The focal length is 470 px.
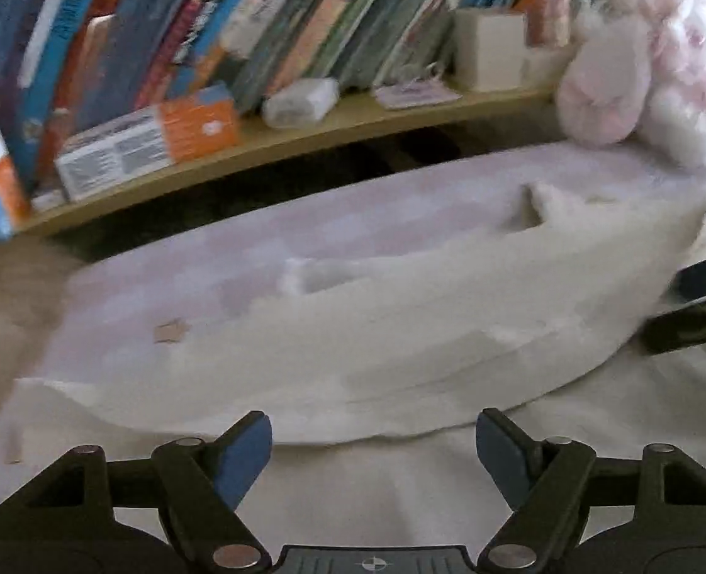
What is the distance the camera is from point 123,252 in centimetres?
32.9

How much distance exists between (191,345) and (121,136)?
184 mm

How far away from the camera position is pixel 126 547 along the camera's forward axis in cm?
5.7

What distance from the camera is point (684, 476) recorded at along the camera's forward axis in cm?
7.2

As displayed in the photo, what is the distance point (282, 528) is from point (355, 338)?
94mm

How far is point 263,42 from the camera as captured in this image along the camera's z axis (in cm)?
36.5

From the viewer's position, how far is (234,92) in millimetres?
379

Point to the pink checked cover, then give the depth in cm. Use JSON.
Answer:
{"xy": [249, 255], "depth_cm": 30.4}

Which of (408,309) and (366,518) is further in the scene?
(408,309)

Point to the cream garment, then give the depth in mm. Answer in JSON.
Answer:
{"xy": [425, 311], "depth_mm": 228}

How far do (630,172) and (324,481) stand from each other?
34.2 centimetres

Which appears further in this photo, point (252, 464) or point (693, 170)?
point (693, 170)

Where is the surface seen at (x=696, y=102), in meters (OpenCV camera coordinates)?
(0.297, -0.166, 0.306)

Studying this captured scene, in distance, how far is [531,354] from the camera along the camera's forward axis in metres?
0.205

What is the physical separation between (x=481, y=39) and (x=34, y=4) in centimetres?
38.0

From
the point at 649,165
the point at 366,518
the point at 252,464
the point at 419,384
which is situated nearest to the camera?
the point at 252,464

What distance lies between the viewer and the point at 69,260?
314 mm

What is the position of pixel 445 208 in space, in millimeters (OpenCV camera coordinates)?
(64, -55, 320)

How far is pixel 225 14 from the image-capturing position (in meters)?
0.327
